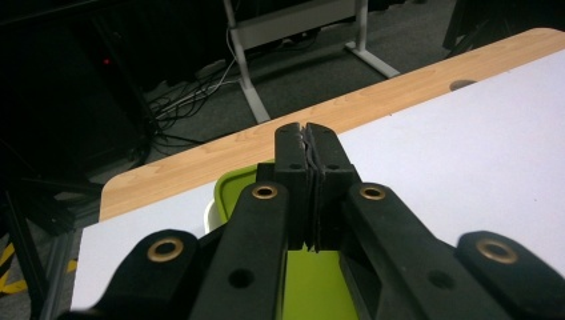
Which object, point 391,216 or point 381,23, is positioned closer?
point 391,216

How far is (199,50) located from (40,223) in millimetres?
1282

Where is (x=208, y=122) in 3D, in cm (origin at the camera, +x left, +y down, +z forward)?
(41.4, -21.5, 161.8)

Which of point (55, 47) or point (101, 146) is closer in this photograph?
point (55, 47)

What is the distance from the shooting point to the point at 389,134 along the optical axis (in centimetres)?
36.6

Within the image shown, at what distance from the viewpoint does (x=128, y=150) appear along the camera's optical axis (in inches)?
54.67

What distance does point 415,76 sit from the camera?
18.88 inches

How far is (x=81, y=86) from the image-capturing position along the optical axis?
113.9 centimetres

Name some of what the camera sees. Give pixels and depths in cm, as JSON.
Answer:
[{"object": "green case", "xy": [232, 183], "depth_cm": 21.3}]

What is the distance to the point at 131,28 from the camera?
61.54 inches

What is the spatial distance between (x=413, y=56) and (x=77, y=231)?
1.953 meters

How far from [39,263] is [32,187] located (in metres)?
0.266

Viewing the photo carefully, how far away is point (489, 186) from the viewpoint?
291 millimetres

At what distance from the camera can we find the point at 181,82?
197.1 centimetres

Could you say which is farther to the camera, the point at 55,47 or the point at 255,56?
the point at 255,56

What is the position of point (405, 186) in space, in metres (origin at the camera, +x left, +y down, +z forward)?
(-0.131, 0.027, 0.307)

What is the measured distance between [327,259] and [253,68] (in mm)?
1870

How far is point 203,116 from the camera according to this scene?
1669 millimetres
